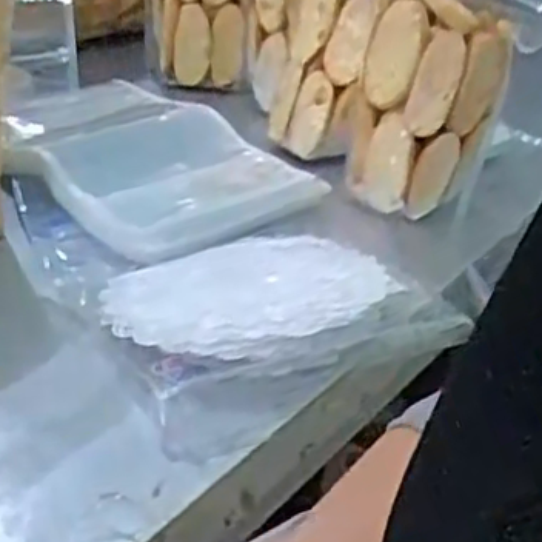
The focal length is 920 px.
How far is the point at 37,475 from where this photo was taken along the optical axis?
1.628 feet

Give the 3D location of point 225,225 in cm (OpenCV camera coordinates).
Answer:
(-3.6, -3.6, 72.4)

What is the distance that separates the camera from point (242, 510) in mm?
550

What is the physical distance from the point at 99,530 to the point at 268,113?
0.563 meters

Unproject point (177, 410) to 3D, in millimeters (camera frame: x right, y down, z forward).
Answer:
(-54, 81, 531)

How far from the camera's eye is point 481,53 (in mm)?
746

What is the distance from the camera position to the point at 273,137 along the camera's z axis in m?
0.918

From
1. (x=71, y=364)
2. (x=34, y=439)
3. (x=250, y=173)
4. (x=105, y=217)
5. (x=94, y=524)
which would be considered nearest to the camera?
(x=94, y=524)

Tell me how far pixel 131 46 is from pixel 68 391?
68.7cm

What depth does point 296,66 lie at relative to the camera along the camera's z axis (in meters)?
0.886

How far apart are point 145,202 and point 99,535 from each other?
1.063 ft

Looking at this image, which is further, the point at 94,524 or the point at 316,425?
the point at 316,425

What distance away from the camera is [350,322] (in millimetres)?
614

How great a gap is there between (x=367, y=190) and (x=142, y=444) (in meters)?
0.371

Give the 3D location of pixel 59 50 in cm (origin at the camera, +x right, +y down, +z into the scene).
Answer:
(-20.9, -21.8, 89.5)

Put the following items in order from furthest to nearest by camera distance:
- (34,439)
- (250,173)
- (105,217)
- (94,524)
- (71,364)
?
(250,173) > (105,217) > (71,364) > (34,439) > (94,524)

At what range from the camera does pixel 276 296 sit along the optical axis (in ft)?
2.055

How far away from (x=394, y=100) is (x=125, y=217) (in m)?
0.246

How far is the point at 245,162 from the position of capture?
0.810 meters

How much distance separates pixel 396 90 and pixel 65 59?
0.338 metres

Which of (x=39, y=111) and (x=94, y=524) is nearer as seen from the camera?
(x=94, y=524)

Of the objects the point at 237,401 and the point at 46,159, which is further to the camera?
the point at 46,159

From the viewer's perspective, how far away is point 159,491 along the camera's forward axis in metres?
0.500
